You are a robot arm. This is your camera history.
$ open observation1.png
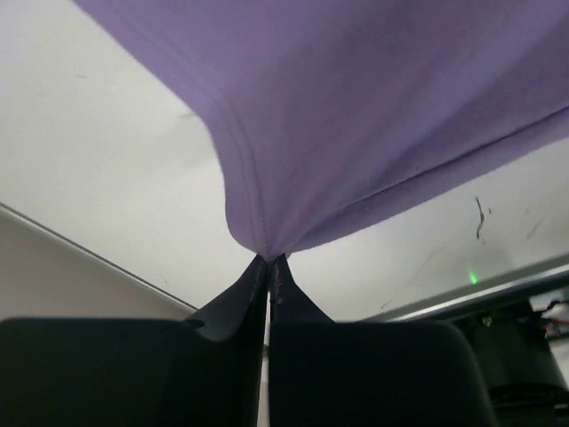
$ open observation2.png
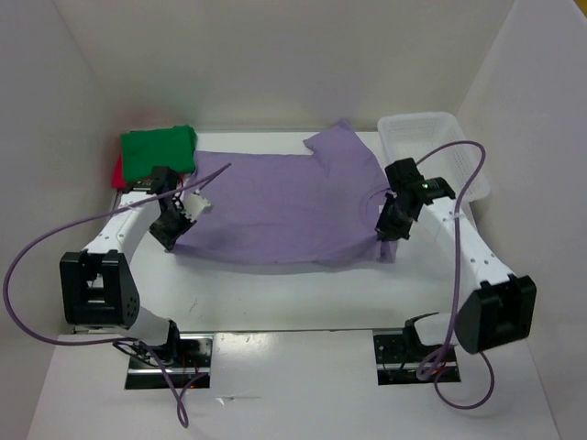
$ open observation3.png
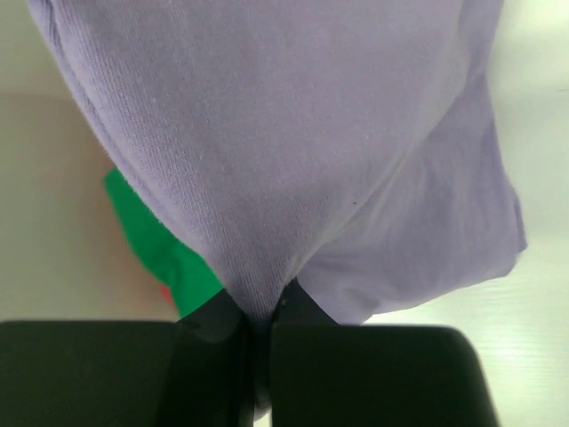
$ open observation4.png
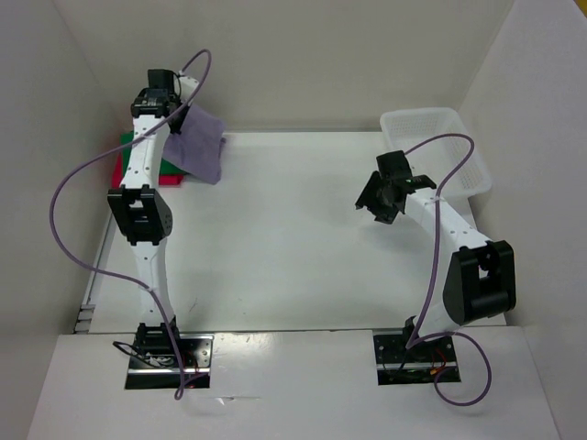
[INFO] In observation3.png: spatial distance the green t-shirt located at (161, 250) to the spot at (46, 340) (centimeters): 31
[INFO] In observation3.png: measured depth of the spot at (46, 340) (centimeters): 3
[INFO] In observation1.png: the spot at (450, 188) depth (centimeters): 21
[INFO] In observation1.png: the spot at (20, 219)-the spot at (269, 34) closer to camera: spot at (269, 34)
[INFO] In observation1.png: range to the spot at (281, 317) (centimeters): 8
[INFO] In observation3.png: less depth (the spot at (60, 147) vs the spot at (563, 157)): spot at (563, 157)
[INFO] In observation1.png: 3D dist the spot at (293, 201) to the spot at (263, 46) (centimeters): 8
